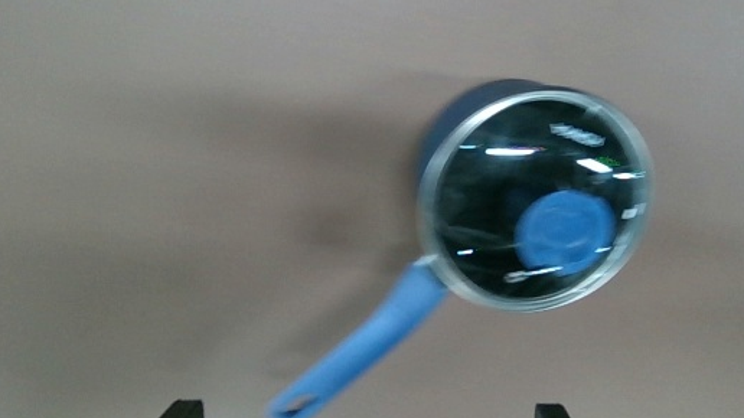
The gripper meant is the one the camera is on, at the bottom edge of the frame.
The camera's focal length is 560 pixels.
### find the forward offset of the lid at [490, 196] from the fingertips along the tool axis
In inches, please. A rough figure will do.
10 in

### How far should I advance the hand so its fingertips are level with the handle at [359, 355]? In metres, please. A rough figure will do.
0.25 m

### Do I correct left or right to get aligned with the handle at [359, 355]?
left

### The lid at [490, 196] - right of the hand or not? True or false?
true

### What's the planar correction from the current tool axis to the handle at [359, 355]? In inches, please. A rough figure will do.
left: 1 in, down: 3 in

